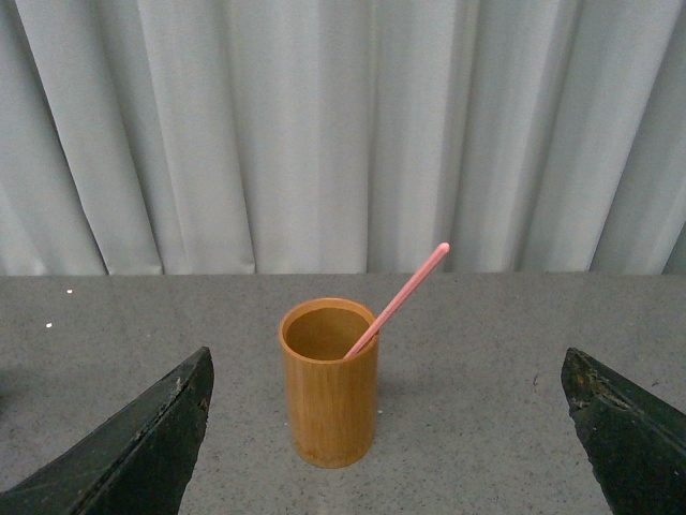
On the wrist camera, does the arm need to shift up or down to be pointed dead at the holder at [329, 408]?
down
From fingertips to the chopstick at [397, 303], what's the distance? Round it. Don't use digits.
nine inches
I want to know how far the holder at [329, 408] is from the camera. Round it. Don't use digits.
thirteen inches
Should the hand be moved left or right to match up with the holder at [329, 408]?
left
